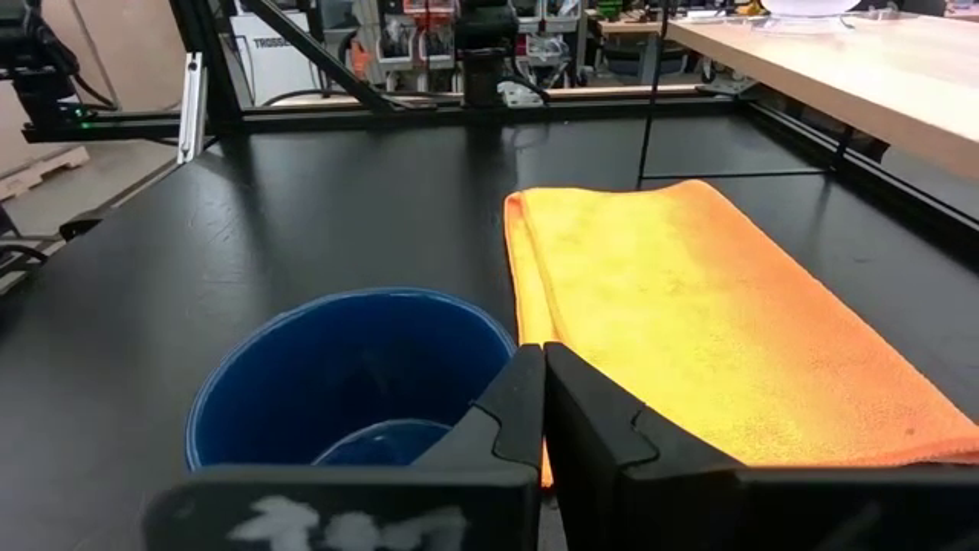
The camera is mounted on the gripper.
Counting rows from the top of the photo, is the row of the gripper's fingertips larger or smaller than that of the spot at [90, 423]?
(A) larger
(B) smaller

(B)

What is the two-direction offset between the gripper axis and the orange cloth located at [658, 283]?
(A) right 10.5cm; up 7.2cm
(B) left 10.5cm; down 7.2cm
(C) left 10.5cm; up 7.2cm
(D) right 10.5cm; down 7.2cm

(D)

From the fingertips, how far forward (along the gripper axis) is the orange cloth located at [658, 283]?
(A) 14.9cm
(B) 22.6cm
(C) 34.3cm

(B)

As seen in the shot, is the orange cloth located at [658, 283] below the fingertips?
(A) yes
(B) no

(B)

